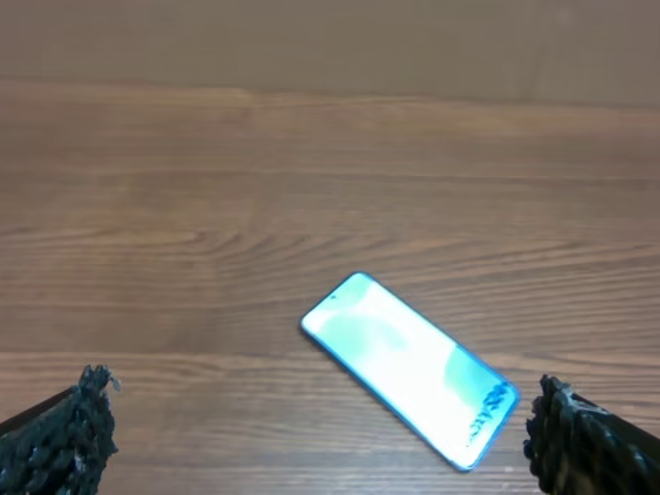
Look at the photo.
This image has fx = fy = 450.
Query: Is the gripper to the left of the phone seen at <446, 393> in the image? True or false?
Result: True
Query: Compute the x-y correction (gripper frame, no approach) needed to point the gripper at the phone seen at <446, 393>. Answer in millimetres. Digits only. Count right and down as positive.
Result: (85, 160)
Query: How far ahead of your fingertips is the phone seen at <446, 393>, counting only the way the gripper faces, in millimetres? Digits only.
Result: 168
